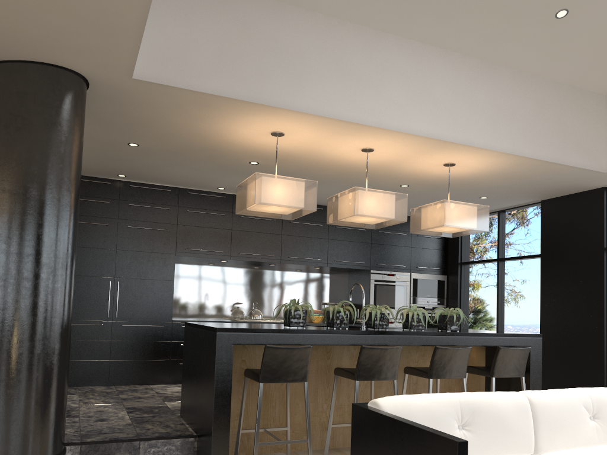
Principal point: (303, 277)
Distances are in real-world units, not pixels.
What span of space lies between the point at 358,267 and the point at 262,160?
2826 mm

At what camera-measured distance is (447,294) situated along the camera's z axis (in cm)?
836

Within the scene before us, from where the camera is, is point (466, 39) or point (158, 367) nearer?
point (466, 39)

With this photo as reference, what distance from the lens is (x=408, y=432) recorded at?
2215 mm

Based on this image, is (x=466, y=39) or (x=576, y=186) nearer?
(x=466, y=39)

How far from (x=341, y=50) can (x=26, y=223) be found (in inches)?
106

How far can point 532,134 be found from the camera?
5.00 metres

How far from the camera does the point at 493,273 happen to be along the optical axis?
759 cm

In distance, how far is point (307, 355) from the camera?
385cm

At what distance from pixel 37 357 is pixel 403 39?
12.3 ft

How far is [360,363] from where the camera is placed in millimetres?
4048

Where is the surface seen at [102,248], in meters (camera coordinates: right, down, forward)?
(-2.43, -0.35, 6.31)

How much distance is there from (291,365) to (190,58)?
2.31 meters

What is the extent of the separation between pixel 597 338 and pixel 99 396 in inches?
218

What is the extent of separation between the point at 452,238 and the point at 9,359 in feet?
21.9

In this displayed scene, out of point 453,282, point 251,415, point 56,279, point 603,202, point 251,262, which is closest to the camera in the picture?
point 56,279

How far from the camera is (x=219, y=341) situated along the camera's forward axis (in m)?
3.68

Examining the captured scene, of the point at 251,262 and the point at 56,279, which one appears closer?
the point at 56,279

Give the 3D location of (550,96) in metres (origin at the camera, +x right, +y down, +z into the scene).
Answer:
(2.42, -1.77, 5.12)

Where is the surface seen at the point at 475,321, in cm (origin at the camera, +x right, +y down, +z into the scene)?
(258, 67, 788)

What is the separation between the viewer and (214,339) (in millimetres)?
3731

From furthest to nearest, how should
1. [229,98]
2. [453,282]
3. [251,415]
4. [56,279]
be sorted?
[453,282] → [251,415] → [229,98] → [56,279]

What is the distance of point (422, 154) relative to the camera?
4985 millimetres
